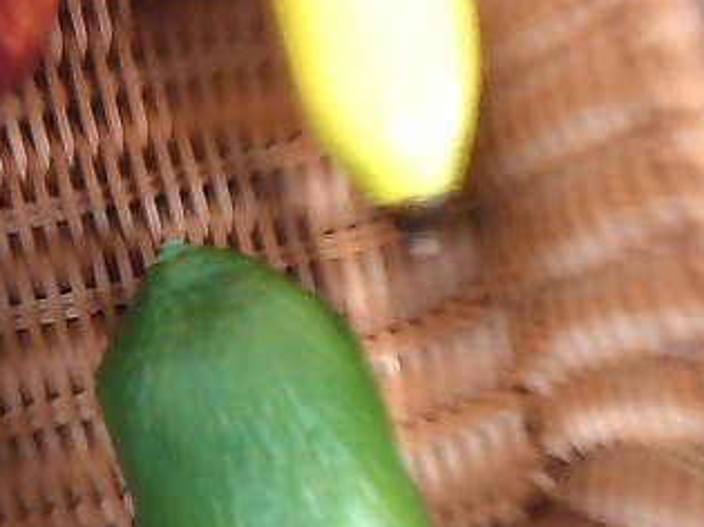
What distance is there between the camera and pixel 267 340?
166 mm

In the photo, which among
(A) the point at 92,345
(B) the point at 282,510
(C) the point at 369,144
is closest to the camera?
(B) the point at 282,510

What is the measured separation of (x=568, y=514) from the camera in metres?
0.219

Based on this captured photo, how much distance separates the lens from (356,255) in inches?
8.87

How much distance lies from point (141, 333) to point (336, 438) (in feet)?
0.125

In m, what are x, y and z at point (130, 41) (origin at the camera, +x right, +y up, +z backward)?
(-0.048, 0.048, -0.224)

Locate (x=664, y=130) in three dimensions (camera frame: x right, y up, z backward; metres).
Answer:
(0.054, 0.023, -0.186)

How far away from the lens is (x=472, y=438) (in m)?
0.224

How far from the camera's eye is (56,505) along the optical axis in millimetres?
209

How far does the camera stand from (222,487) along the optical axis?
0.159m

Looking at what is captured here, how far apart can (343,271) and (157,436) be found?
7.2cm

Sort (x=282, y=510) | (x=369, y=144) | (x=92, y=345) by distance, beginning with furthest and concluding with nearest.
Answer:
(x=92, y=345) → (x=369, y=144) → (x=282, y=510)

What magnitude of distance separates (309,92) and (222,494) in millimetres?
79

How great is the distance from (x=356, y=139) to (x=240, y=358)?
5.1 cm

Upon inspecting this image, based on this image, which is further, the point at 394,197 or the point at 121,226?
the point at 121,226

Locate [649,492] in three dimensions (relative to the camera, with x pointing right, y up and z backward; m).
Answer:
(0.059, -0.045, -0.201)

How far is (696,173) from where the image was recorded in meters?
0.182

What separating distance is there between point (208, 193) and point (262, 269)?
1.91 inches

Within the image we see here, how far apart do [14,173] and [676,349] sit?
139 mm

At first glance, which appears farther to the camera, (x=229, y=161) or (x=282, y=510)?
(x=229, y=161)

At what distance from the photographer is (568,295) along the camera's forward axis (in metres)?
0.212

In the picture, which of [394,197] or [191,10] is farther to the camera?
[191,10]

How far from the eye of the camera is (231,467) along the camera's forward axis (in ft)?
0.522
